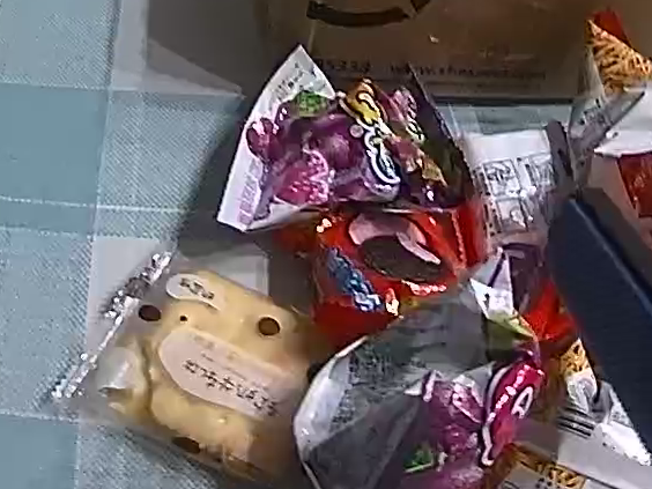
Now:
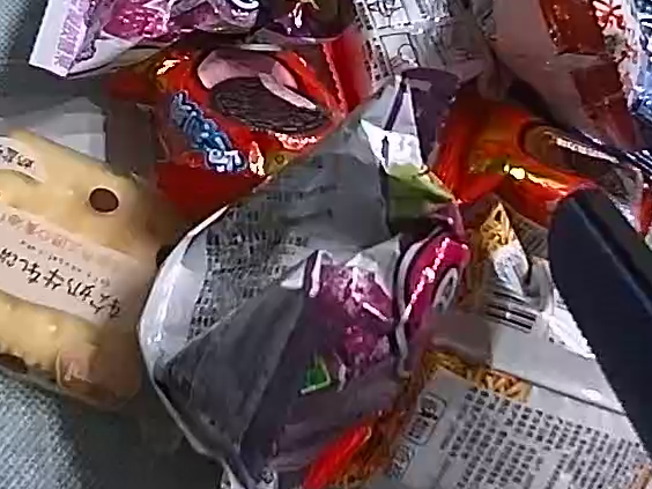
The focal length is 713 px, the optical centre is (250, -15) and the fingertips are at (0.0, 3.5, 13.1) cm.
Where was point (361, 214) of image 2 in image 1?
[466, 346]
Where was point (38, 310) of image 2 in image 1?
[212, 407]
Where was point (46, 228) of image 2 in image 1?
[222, 346]
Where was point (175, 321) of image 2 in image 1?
[321, 419]
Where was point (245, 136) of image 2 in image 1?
[384, 284]
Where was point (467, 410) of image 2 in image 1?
out of view
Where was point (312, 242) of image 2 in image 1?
[429, 365]
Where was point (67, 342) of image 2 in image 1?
[233, 432]
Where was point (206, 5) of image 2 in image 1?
[358, 180]
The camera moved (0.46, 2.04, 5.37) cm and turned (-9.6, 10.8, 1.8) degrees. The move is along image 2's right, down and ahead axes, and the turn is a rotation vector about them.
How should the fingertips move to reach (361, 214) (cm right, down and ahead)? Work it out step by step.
In image 1: (466, 346)
Lens distortion: too large to triangulate
Depth ~ 13.7 cm
Right of the camera ~ 2.2 cm
Down from the camera ~ 4.6 cm
Offset = (right, down, depth) - fingertips = (2.2, 4.6, 13.7) - (0.0, 3.5, 13.1) = (2.2, 1.1, 0.6) cm
Between the fingers? maybe
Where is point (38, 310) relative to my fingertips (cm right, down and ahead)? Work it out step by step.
In image 1: (212, 407)
Lens distortion: too large to triangulate
Depth ~ 15.1 cm
Right of the camera ~ -5.0 cm
Down from the camera ~ 7.7 cm
Offset = (right, down, depth) - fingertips = (-5.0, 7.7, 15.1) - (0.0, 3.5, 13.1) = (-5.0, 4.2, 2.0) cm
Between the fingers? no
